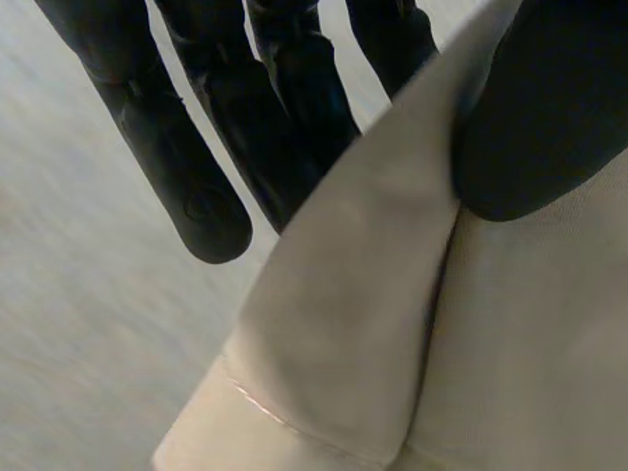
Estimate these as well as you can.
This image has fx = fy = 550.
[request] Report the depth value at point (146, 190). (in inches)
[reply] 23.9 in
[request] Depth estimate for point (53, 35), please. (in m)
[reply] 0.590 m
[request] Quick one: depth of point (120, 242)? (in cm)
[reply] 60.0 cm
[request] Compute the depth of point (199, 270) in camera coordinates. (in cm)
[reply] 61.9 cm
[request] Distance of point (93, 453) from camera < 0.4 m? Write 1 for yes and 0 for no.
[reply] 0
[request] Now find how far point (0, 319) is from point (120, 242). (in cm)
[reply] 13.6 cm
